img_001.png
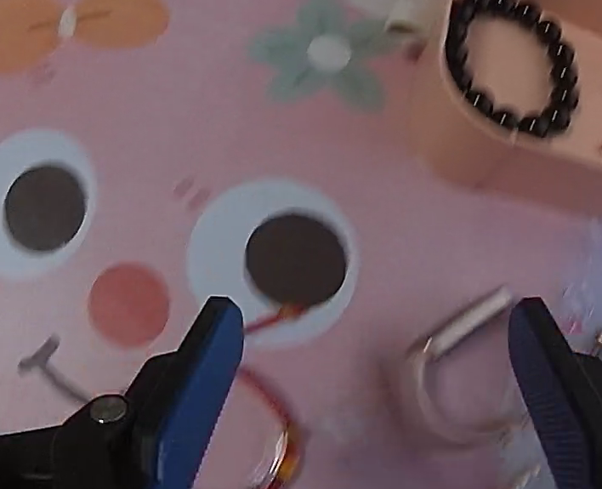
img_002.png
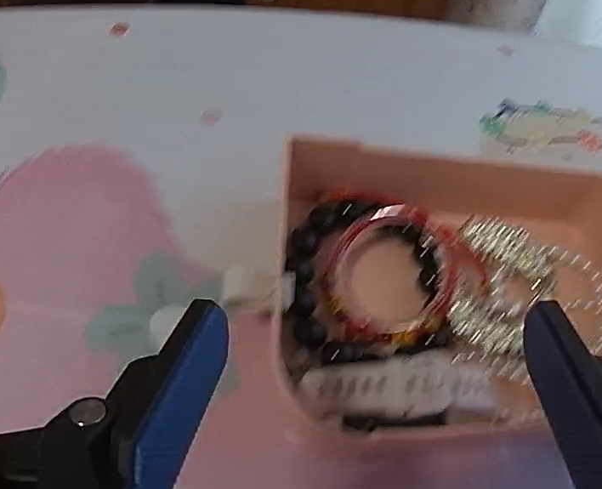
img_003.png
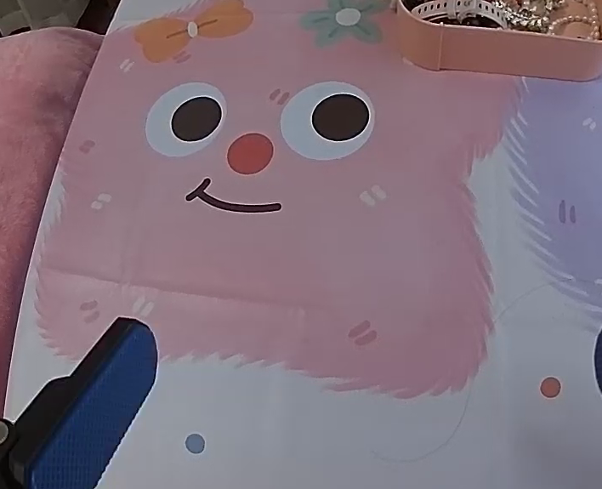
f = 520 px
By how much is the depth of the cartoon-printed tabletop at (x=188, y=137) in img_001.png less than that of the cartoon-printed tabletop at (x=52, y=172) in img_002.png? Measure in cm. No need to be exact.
4 centimeters
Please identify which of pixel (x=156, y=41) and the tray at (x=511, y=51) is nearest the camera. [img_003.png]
the tray at (x=511, y=51)
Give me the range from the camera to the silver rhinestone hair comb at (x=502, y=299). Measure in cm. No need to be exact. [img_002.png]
around 24 centimeters
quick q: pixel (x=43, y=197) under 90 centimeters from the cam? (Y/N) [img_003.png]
Y
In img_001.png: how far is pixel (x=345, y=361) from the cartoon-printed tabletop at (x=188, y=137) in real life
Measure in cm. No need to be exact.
around 12 centimeters
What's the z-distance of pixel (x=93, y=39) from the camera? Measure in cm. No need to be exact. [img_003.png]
around 73 centimeters
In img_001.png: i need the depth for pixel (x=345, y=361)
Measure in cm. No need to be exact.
around 20 centimeters
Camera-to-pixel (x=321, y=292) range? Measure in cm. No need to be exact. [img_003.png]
around 33 centimeters
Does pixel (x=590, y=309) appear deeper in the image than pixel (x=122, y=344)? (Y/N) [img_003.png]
Y
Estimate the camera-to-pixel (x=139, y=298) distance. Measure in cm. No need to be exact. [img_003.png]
around 35 centimeters
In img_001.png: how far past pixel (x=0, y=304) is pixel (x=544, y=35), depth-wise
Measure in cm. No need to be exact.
around 5 centimeters
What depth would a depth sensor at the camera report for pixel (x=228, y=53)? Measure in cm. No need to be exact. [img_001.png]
around 24 centimeters
